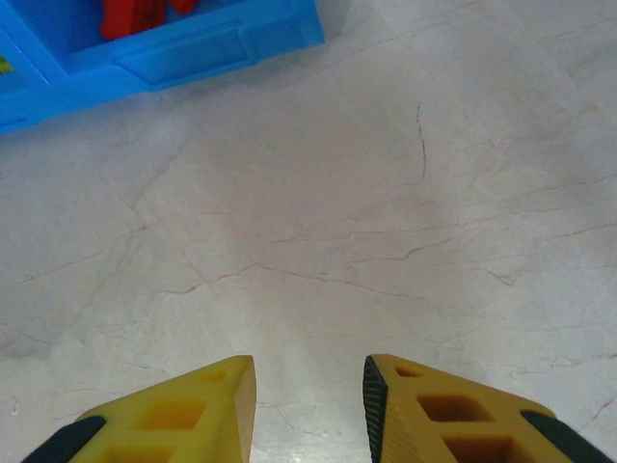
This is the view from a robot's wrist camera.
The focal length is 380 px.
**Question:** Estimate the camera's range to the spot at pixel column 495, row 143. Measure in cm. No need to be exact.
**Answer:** The camera is 21 cm from the spot at pixel column 495, row 143.

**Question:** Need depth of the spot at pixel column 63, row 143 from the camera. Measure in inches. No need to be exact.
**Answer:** Roughly 11 in from the viewpoint.

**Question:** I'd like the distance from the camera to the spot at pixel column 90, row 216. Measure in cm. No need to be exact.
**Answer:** 26 cm or so.

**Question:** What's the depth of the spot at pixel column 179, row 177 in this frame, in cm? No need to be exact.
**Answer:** It's roughly 25 cm from the lens.

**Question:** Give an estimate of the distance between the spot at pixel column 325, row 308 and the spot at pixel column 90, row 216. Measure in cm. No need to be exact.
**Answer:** It comes to 18 cm.

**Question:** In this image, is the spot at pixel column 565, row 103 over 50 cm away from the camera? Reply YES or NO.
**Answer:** NO

